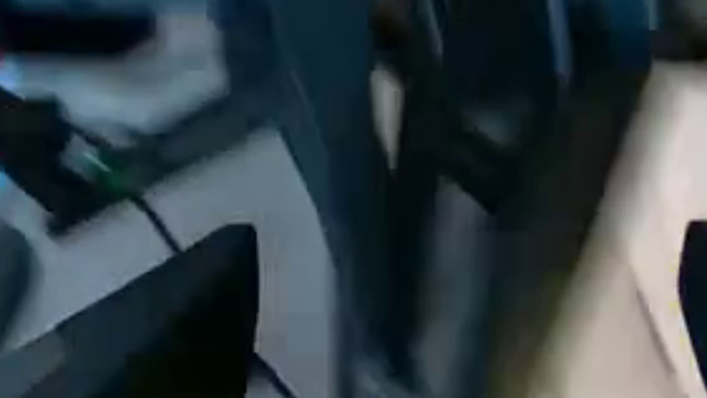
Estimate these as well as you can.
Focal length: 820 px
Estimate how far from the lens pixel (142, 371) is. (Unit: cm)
I'd say 6.9 centimetres.

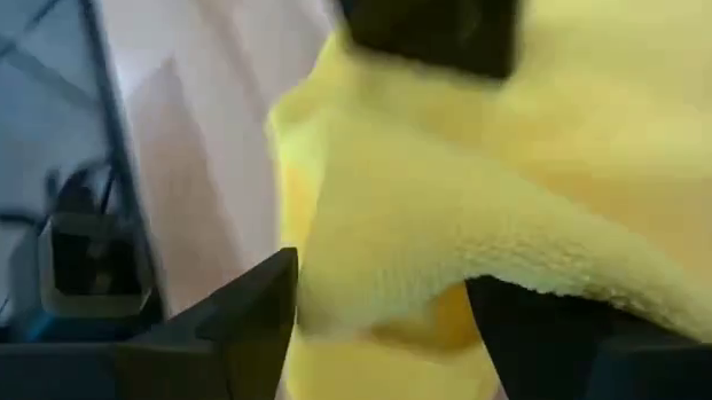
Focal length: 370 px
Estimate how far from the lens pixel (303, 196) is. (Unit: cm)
I'd say 10.9 centimetres.

